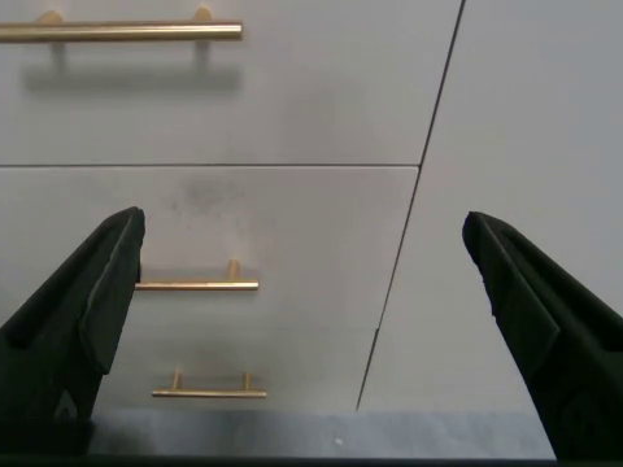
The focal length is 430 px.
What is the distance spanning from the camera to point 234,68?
268 mm

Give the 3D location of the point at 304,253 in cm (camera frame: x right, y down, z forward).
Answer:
(-0.8, 1.9, 40.4)

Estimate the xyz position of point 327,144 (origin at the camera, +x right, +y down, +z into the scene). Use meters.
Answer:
(0.011, -0.066, 0.317)

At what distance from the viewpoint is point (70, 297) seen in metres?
0.080

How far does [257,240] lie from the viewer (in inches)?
15.19

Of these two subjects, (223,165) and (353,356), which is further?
(353,356)

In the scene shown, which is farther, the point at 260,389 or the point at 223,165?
the point at 260,389

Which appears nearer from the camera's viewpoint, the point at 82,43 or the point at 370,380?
the point at 82,43

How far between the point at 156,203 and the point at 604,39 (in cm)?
33.0

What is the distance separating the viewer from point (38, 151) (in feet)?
0.979

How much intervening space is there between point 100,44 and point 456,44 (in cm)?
22.0

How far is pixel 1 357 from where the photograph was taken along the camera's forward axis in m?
0.066

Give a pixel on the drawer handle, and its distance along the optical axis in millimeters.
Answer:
(113,30), 224 millimeters

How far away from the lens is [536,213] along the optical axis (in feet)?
1.265

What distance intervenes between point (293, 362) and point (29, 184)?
0.380 meters

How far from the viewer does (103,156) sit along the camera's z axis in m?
0.307

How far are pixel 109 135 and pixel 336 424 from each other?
63.1cm

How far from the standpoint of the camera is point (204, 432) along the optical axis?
2.382ft
